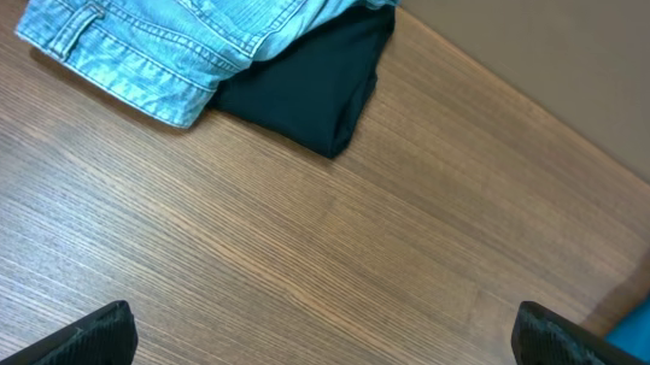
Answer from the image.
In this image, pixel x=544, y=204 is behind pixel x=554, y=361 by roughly 14.5 in.
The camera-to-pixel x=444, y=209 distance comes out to 15.5 in.
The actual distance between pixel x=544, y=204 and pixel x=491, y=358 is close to 7.7 in.
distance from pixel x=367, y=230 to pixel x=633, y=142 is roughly 15.5 in
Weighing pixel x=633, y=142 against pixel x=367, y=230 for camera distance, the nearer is pixel x=367, y=230.
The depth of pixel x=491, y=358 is 13.7 in.
